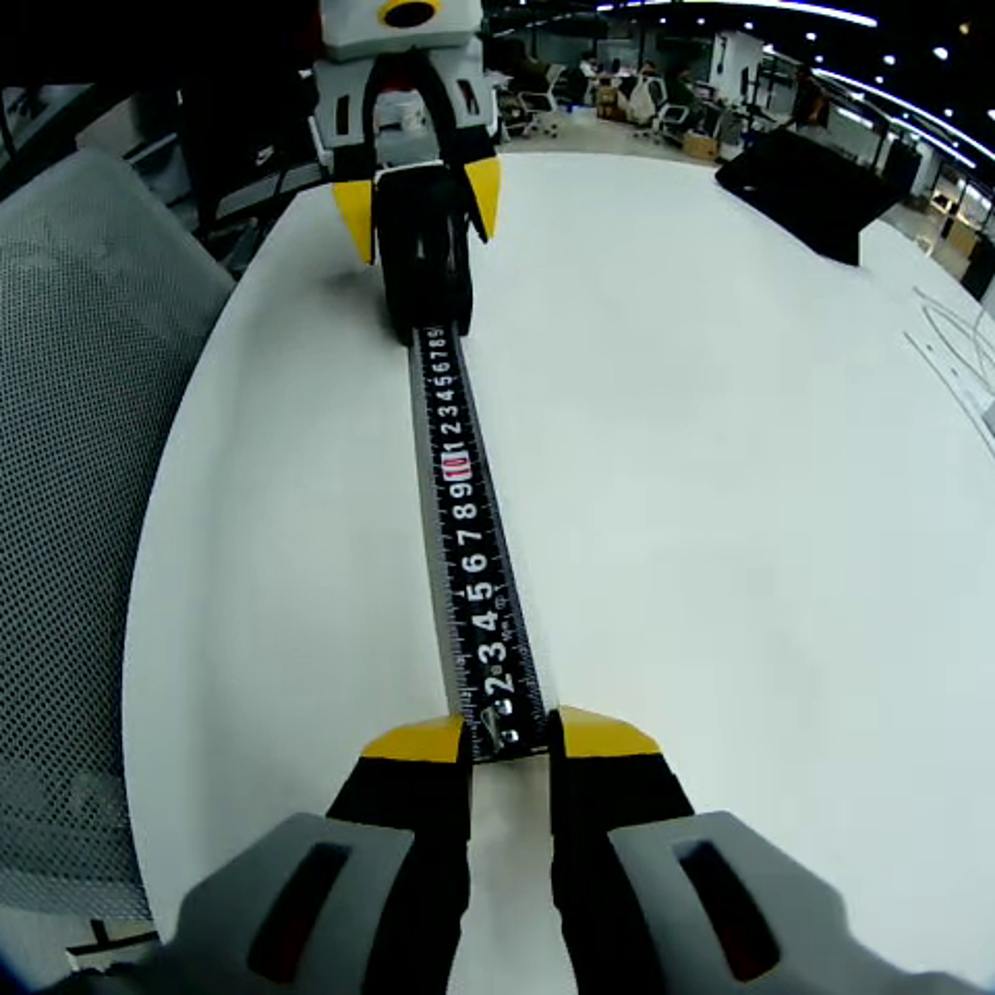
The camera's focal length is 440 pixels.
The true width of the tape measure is 1.0 inches.
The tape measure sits 5.3 inches from the camera.
